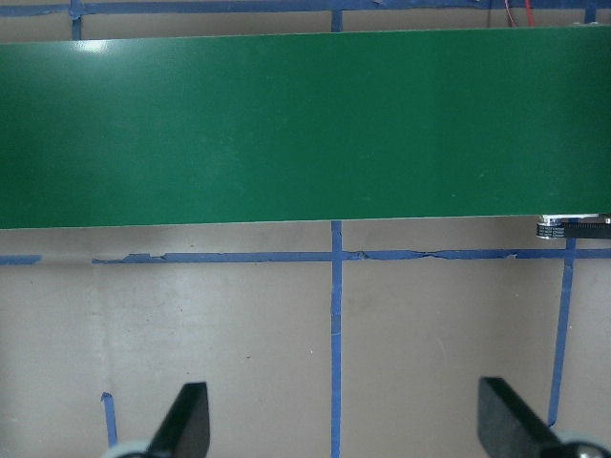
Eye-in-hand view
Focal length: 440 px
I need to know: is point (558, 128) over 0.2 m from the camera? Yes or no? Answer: Yes
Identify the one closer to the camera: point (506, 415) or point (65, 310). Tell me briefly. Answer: Point (506, 415).
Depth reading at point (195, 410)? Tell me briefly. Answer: Approximately 0.127 m.
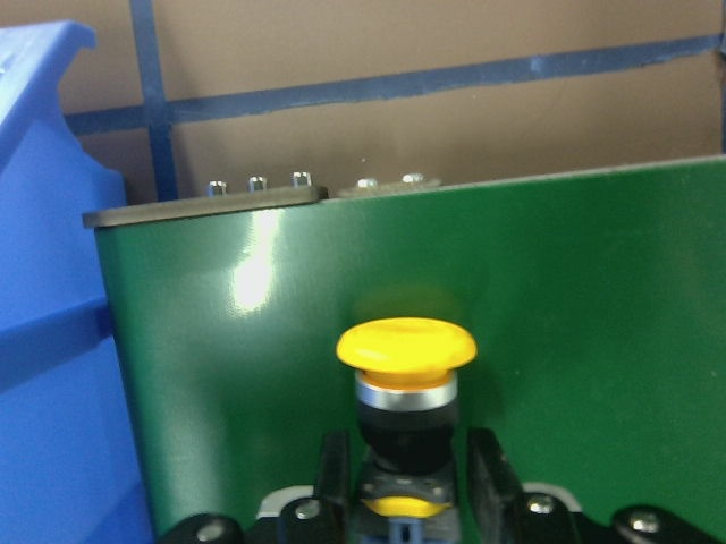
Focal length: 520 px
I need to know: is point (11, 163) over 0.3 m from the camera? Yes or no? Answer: No
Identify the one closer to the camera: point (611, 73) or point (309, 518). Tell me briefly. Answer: Point (309, 518).
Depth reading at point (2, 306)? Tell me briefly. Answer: Approximately 0.149 m.
